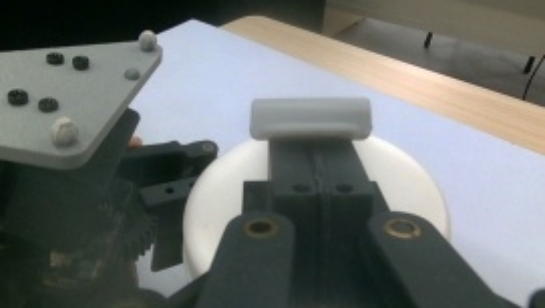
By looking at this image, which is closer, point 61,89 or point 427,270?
point 427,270

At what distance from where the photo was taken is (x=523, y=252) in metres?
0.252

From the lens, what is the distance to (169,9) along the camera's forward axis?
34.82 inches

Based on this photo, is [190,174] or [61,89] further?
[190,174]

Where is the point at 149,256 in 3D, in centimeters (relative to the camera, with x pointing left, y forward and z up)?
(7.3, 26.2, -6.1)

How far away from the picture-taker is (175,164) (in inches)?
7.19

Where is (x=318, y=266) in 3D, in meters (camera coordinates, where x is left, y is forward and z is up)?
(-0.009, 0.084, -0.021)

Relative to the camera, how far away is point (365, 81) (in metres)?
0.448

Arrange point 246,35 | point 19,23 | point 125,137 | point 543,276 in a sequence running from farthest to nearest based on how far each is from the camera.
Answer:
point 19,23, point 246,35, point 543,276, point 125,137

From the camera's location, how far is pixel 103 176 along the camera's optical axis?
0.118 metres

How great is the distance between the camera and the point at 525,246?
25.5 cm

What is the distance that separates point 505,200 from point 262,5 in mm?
936

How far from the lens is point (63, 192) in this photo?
112 millimetres

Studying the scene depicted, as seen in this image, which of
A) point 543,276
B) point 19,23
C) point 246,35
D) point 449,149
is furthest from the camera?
point 19,23

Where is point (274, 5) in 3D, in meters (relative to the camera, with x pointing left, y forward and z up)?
(-0.005, 1.144, 0.396)

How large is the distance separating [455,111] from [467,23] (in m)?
1.124

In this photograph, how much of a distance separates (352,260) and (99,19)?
2.664 feet

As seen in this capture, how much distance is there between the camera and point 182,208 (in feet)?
0.556

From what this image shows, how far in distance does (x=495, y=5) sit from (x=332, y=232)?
144.0cm

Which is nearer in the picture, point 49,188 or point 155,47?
point 49,188

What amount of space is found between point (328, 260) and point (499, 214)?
0.232 m

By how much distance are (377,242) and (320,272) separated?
19mm

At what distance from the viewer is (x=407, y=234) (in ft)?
0.232
